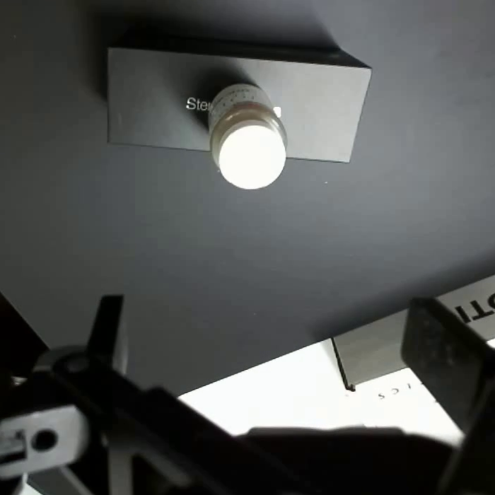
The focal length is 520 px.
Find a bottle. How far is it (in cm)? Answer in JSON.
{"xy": [250, 142], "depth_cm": 31.1}
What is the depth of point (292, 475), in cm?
7.4
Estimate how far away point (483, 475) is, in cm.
7.5
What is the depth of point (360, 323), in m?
0.64
